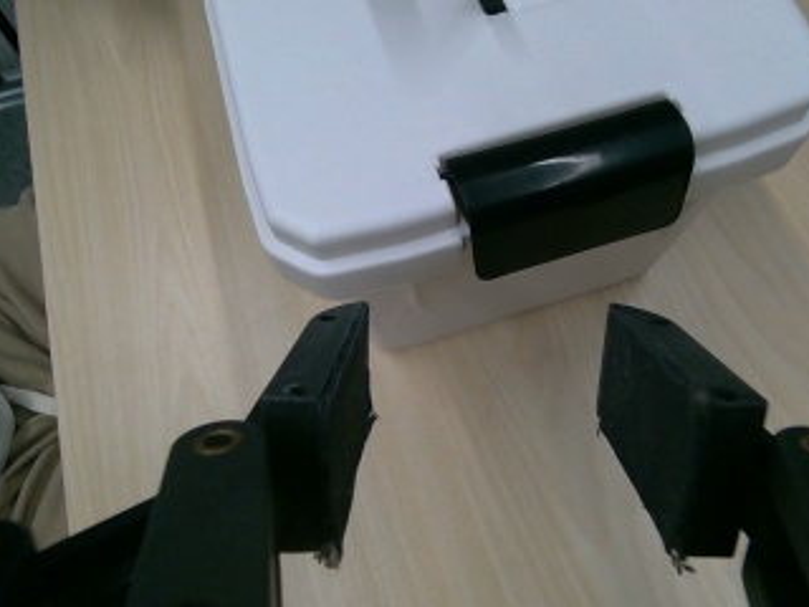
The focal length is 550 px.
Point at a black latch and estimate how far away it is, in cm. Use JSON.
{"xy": [575, 188], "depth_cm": 14.9}
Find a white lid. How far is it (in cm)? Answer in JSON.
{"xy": [377, 84], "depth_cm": 16.3}
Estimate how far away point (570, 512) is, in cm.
25.8
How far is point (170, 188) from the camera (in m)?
0.32
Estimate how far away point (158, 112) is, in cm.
34.1
